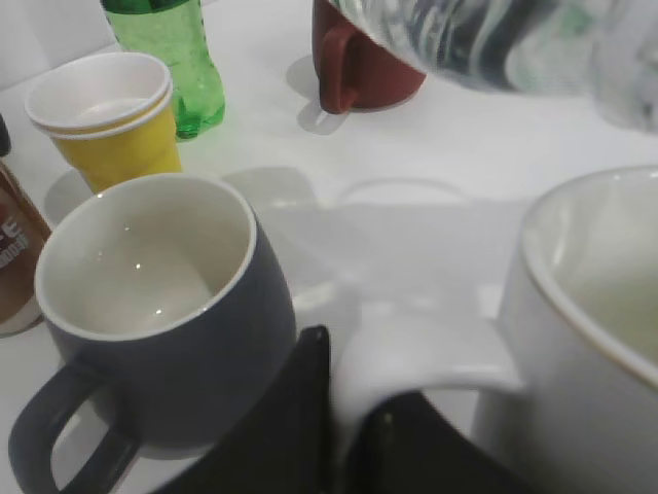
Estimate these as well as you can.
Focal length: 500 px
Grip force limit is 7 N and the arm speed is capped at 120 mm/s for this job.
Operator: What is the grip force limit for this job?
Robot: The grip force limit is 7 N.
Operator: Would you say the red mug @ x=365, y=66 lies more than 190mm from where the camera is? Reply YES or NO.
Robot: YES
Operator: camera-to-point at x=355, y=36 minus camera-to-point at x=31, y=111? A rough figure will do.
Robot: 82mm
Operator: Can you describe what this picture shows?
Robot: A close-up view from a gripper shows several mugs, yellow paper cups and bottles on a white surface, with the gripper at the handle of a white mug.
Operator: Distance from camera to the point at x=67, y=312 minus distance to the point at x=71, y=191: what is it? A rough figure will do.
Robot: -159mm
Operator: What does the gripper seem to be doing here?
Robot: It seems to be taking hold of a white mug by its handle.
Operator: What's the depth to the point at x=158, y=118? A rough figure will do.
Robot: 260mm
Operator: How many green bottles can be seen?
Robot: One green bottle
